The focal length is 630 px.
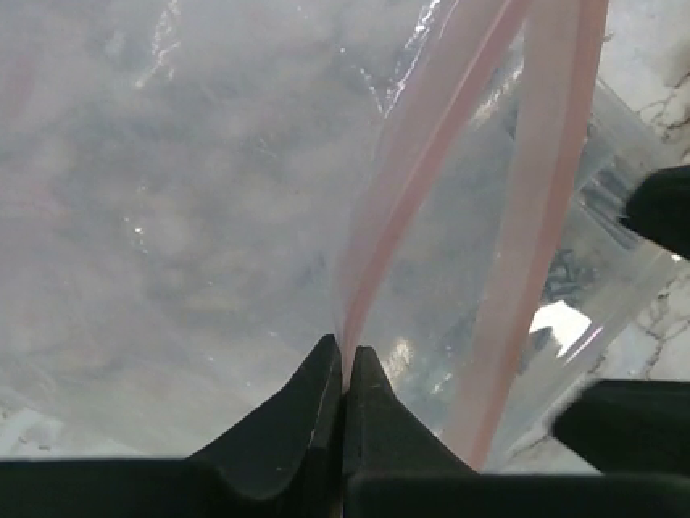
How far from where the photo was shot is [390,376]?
35.2 centimetres

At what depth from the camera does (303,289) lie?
13.74 inches

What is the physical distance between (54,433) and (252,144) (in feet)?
0.649

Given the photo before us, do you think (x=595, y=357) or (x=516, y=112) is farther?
(x=595, y=357)

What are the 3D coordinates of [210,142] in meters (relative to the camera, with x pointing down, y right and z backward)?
(-0.061, -0.070, -0.336)

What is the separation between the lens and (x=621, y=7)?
0.330m

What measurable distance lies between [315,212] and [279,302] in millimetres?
53

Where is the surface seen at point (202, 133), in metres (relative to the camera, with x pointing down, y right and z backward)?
(-0.065, -0.074, -0.336)

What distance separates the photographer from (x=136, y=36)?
1.075ft

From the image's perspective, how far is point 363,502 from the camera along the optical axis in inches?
1.26

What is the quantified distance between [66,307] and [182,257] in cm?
6.9

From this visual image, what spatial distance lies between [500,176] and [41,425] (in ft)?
0.953

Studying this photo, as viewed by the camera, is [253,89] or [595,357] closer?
[253,89]

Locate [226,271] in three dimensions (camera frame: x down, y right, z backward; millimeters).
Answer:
(7, -64, -347)

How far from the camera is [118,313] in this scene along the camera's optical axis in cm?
34.9

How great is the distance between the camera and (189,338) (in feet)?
1.156

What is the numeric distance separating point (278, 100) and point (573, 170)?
0.162 metres

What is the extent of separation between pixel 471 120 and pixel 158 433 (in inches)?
9.68

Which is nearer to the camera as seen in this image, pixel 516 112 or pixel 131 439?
pixel 516 112

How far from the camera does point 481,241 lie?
344 mm

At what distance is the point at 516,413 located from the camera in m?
0.364
